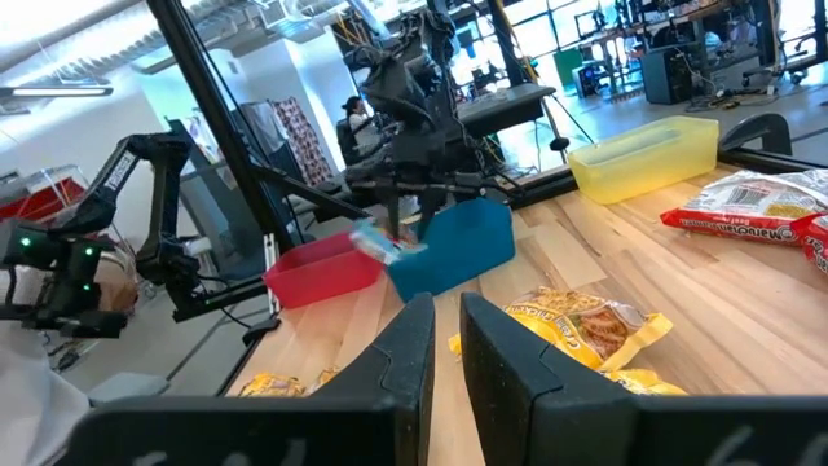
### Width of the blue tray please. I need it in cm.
About 9.6 cm across.

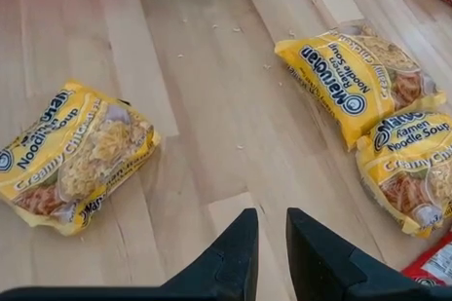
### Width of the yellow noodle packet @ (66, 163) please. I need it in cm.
About 12.4 cm across.

